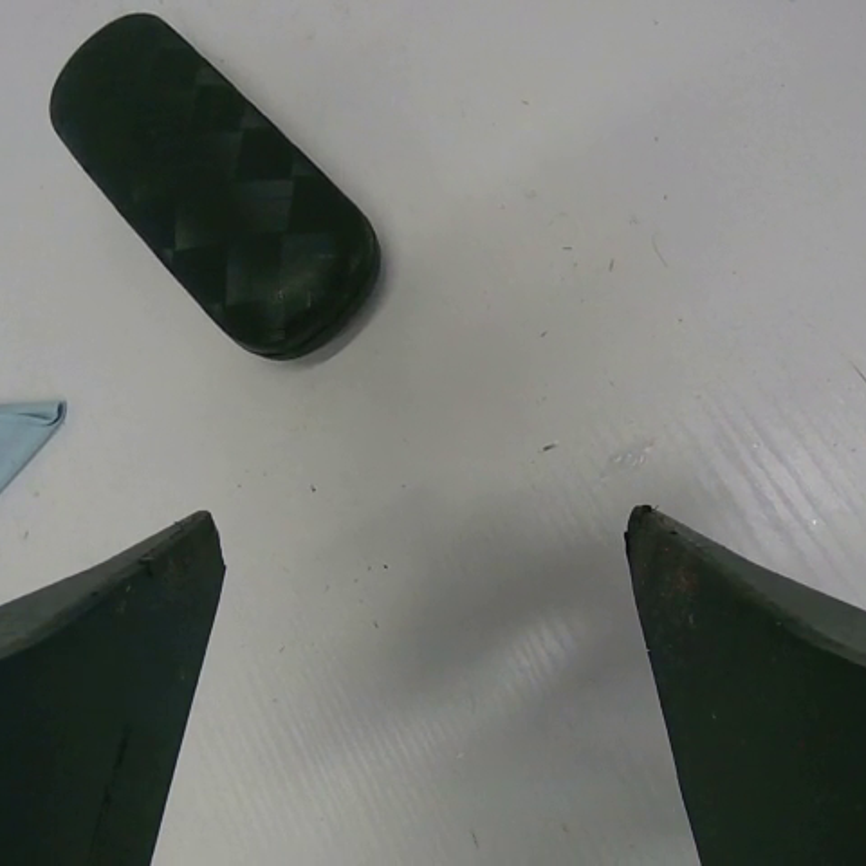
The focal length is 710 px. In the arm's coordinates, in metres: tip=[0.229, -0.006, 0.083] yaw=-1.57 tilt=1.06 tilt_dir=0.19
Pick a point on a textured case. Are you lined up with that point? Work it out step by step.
Textured case: at (231, 206)
Going straight down, the gripper lands at: (503, 532)
Error right in the picture ≈ -0.078 m
Error up in the picture ≈ 0.104 m
Picture right, in the arm's axes = (cos(yaw), sin(yaw)) = (cos(-1.57), sin(-1.57)) = (0.001, -1.000)
Picture up, in the arm's axes = (-sin(yaw), cos(yaw)) = (1.000, 0.001)
Move = error right × picture right + error up × picture up = -0.078 × (0.001, -1.000) + 0.104 × (1.000, 0.001) = (0.104, 0.078) m
Goal = tip + move = (0.229, -0.006) + (0.104, 0.078) = (0.333, 0.072) m
Distance to move = √(0.104² + 0.078²) = 0.130 m
Lined up (within 0.02 m)? 0.130 ≥ 0.02, so no
